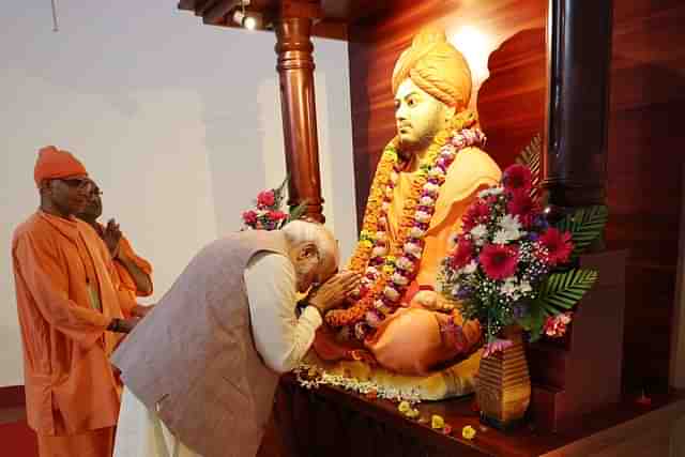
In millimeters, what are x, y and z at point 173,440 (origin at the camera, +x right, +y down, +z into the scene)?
(-544, 684, 1569)

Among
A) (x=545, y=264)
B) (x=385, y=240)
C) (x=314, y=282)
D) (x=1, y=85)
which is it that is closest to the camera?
(x=545, y=264)

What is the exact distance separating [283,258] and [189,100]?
2972mm

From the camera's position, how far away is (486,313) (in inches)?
55.2

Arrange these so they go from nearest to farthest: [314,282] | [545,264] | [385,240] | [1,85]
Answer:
1. [545,264]
2. [314,282]
3. [385,240]
4. [1,85]

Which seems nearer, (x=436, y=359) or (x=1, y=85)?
(x=436, y=359)

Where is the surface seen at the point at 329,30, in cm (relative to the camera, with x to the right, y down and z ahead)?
(-8, -124, 304)

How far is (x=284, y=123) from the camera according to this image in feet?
8.87

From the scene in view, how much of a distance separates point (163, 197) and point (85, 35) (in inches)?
53.2

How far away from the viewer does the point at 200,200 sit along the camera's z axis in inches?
162

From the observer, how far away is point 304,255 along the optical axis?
1.62m

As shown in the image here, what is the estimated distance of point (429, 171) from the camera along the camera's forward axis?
2068 millimetres

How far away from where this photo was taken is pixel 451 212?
1.97m

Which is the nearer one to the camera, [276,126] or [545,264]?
[545,264]

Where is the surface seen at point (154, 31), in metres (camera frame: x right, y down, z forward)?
(-1.49, -1.57, 3.87)

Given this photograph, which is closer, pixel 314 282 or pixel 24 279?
pixel 314 282

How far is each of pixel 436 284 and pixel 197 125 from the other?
112 inches

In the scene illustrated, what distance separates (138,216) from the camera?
12.9ft

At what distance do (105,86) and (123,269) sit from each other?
5.81ft

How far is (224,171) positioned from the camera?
4137 millimetres

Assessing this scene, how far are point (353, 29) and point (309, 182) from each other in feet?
3.44

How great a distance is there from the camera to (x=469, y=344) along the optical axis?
1.78m

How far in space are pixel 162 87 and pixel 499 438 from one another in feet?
11.8
